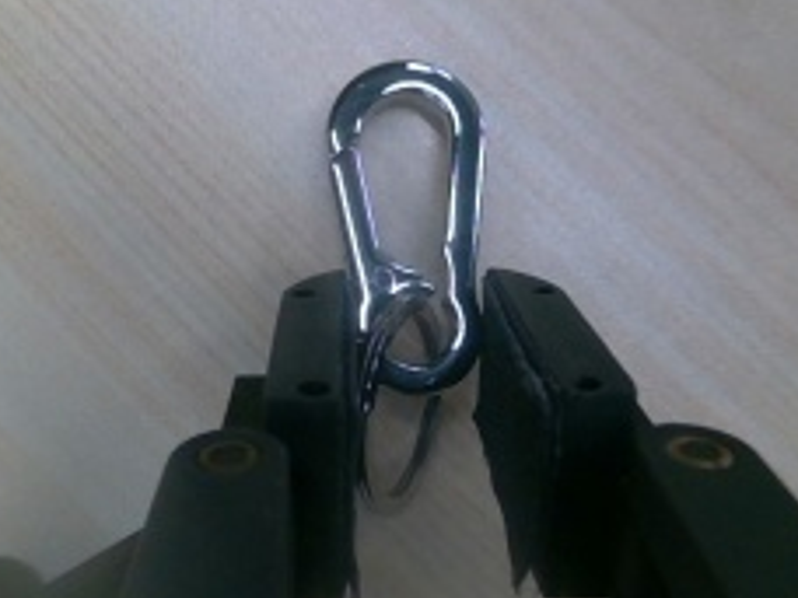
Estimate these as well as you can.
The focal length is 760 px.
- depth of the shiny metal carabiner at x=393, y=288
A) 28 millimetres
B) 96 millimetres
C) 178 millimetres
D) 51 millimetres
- B)
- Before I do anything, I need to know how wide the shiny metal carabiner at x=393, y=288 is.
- 20 millimetres.
